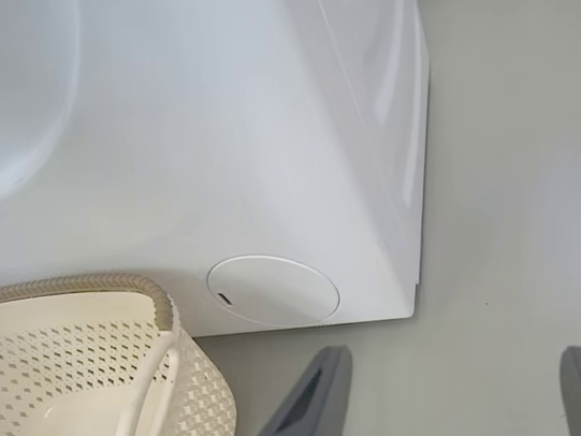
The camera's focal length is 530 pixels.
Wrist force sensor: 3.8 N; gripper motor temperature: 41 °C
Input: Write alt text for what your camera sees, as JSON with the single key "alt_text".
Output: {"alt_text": "A white appliance with a round cover near its bottom corner, beside a cream basket on a grey floor, with gripper fingers at the edge of the view."}
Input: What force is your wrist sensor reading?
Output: My wrist force sensor reads 3.8 N.
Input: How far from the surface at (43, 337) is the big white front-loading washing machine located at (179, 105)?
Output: 11.6 inches
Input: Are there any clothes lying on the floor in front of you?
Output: No, none in view.
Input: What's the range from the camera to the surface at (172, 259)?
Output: 16.6 inches
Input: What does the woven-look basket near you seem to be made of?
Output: Plastic
